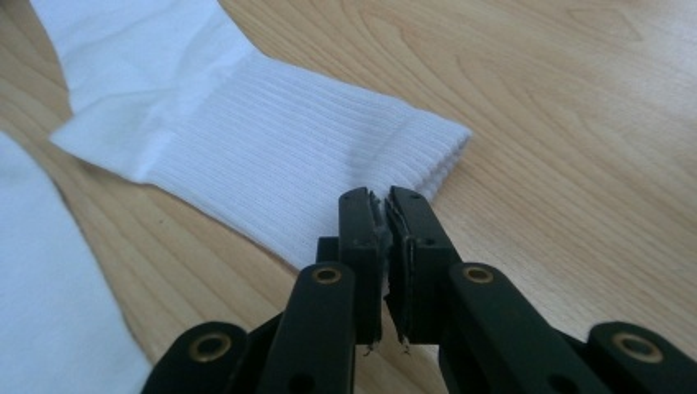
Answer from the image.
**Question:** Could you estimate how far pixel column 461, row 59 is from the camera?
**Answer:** ~6.0 inches

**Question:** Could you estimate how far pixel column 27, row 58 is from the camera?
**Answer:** ~7.1 inches

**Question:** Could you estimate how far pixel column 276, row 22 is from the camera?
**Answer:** ~6.8 inches

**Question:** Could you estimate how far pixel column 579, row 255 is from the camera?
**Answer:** ~4.5 inches

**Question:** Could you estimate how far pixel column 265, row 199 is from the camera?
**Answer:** ~4.5 inches

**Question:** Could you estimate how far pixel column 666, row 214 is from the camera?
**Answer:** ~4.6 inches

